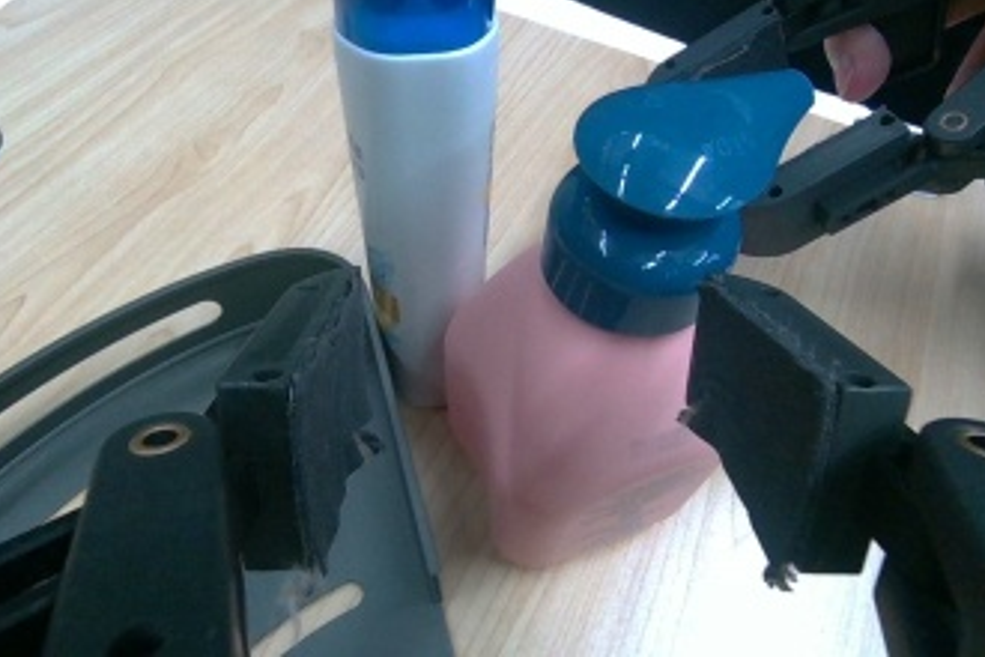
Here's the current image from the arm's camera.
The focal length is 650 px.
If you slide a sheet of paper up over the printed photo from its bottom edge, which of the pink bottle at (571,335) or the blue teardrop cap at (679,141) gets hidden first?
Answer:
The pink bottle.
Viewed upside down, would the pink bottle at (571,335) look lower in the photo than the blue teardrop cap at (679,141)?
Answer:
No.
